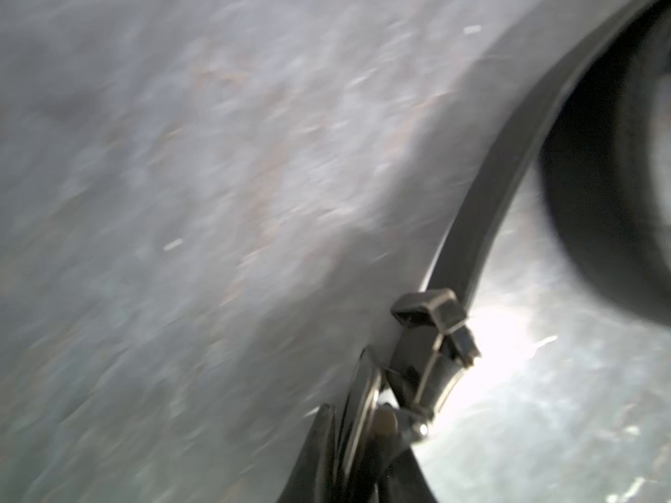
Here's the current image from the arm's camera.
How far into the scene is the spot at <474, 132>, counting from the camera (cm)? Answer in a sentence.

Seen from the camera, the spot at <474, 132> lies at a depth of 11.0 cm.

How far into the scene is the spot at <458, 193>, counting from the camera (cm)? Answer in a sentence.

Seen from the camera, the spot at <458, 193> lies at a depth of 10.8 cm.

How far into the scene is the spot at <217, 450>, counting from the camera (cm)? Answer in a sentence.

Seen from the camera, the spot at <217, 450> lies at a depth of 9.7 cm.

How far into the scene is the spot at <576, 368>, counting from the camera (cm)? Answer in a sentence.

Seen from the camera, the spot at <576, 368> lies at a depth of 11.0 cm.

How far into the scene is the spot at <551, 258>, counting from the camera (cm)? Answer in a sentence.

Seen from the camera, the spot at <551, 258> lies at a depth of 11.1 cm.

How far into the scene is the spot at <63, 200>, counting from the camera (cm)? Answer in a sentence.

Seen from the camera, the spot at <63, 200> lies at a depth of 9.6 cm.

